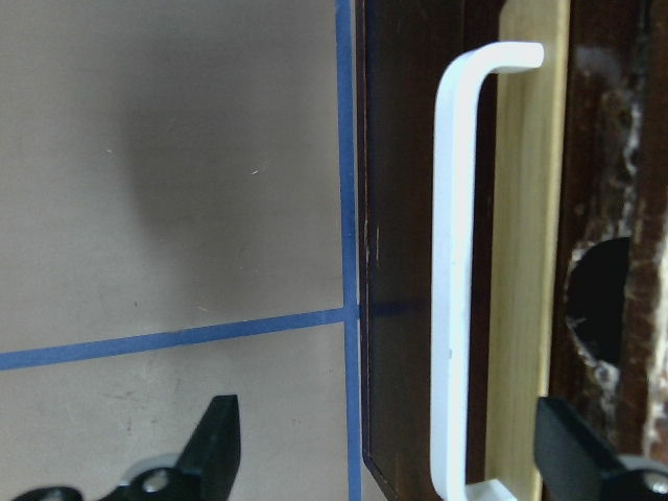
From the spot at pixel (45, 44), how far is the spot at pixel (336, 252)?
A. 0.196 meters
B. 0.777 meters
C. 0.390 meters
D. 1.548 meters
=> A
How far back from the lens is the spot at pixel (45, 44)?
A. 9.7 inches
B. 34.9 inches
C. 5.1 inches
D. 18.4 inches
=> A
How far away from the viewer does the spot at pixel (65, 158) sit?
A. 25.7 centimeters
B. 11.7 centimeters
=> A
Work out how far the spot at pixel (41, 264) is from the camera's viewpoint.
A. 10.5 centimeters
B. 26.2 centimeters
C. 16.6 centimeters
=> B
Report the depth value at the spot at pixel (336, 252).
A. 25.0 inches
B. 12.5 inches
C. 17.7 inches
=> B
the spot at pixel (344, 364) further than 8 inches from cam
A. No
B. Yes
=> B
